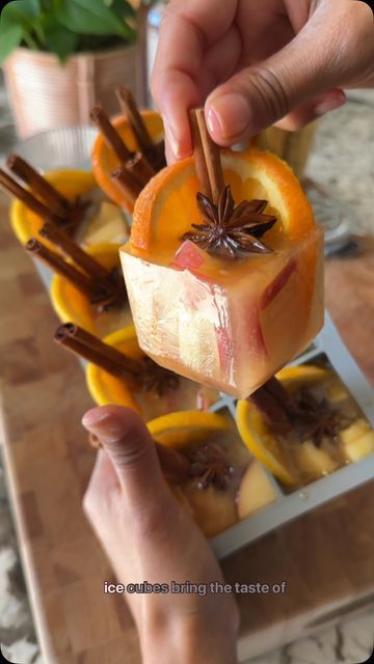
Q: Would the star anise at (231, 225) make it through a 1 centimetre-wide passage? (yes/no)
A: No
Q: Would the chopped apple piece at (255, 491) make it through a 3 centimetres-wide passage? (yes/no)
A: Yes
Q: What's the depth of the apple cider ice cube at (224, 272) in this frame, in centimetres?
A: Somewhere near 27.7 centimetres.
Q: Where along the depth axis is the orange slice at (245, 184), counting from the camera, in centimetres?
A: The camera is 29.5 centimetres from the orange slice at (245, 184).
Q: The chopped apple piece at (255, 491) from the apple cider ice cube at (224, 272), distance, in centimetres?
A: I'd say 11.8 centimetres.
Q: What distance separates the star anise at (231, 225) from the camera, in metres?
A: Around 0.281 metres.
